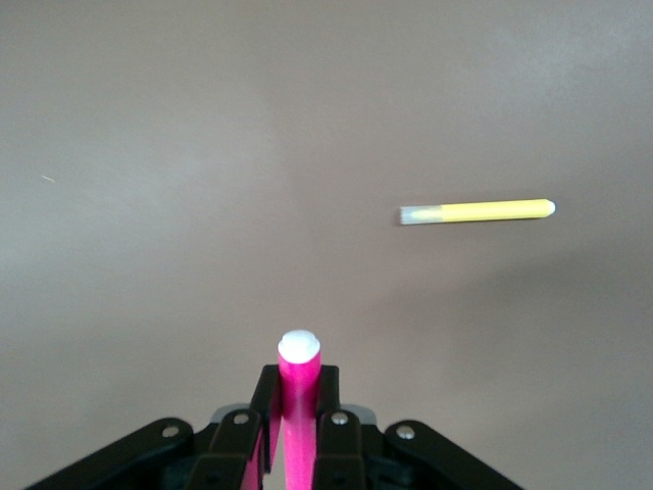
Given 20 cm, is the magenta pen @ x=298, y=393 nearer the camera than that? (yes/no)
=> yes
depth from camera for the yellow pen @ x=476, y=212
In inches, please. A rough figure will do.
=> It's about 14 in away.
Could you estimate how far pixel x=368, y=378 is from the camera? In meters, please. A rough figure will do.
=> It's about 0.38 m away.
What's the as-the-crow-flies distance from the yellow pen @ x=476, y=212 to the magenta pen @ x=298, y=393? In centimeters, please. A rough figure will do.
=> Roughly 26 cm in a straight line.
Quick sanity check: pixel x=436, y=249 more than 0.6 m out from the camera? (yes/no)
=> no
